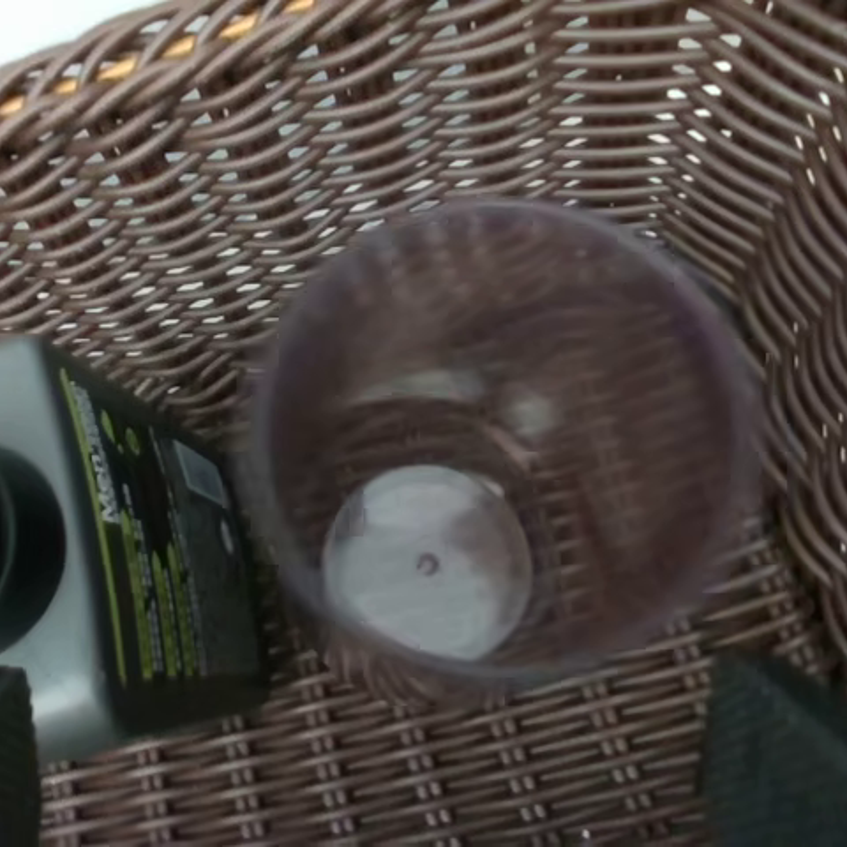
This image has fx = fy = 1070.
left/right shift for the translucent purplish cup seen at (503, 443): right: 0.035 metres
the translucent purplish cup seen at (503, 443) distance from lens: 0.252 metres
